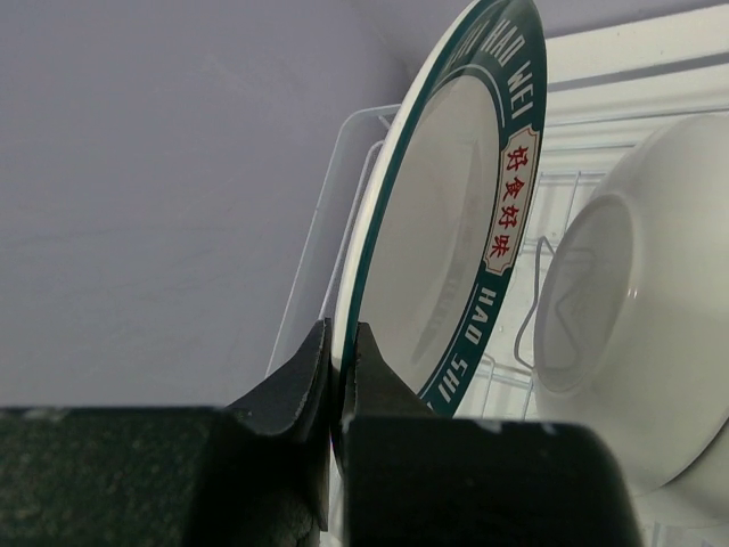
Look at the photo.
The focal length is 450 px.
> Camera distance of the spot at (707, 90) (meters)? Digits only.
0.328
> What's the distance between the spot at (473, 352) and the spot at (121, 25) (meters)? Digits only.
0.332
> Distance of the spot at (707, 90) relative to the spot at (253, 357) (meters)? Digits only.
0.438
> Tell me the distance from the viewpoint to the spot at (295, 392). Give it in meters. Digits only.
0.086
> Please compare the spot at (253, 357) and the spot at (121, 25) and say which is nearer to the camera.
spot at (121, 25)
